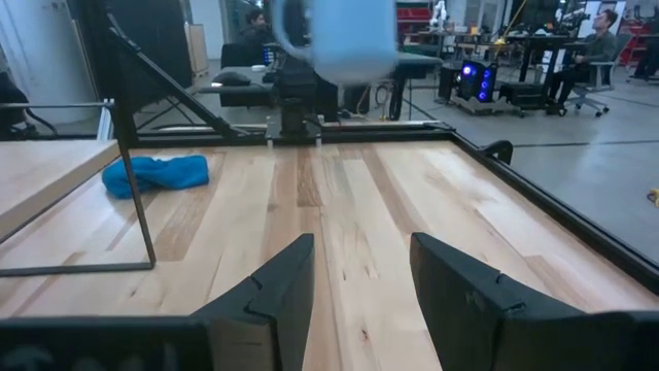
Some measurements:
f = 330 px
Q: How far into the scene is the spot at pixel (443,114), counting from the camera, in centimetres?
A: 478.2 cm
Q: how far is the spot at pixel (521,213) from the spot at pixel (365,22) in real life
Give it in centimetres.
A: 36.2 cm
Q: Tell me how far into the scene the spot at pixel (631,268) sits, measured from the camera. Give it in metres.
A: 0.363 m
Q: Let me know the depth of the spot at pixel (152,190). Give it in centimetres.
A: 54.1 cm
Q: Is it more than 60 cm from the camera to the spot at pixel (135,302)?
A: no
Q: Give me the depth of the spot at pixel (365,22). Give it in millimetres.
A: 298 mm
